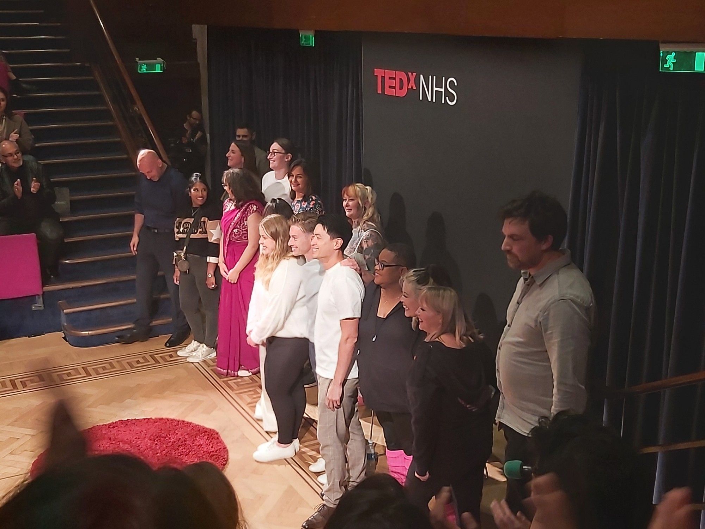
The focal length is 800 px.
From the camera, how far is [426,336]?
397cm

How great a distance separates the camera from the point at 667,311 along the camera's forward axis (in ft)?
12.6

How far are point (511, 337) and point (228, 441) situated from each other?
2455 millimetres

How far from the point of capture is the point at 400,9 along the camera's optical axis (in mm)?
4867

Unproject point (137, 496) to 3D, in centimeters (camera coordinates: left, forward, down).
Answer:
(32, 120, 35)

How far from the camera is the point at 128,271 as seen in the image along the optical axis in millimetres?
8023

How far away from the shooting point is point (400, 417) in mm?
4258

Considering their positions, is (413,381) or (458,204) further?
(458,204)

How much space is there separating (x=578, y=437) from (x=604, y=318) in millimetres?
2149

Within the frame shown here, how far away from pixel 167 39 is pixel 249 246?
15.7 ft

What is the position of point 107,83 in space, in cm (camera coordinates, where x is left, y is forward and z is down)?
(299, 980, -221)

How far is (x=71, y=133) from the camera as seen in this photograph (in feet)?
30.9

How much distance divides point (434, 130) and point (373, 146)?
0.83m

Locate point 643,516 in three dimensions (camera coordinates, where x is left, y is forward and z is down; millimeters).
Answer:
(-707, 1954, 613)

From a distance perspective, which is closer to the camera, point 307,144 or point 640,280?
point 640,280

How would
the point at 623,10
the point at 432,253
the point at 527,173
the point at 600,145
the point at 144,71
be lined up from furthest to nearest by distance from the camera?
the point at 144,71, the point at 432,253, the point at 527,173, the point at 600,145, the point at 623,10

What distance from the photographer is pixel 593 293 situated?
13.5 ft

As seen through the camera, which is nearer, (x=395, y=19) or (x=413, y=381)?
(x=413, y=381)

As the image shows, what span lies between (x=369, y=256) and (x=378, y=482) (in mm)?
3576

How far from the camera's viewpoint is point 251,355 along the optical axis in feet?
21.2

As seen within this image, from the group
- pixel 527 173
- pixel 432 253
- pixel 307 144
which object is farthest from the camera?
pixel 307 144

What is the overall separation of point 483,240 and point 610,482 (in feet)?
11.4

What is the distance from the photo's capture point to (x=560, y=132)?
4610 mm
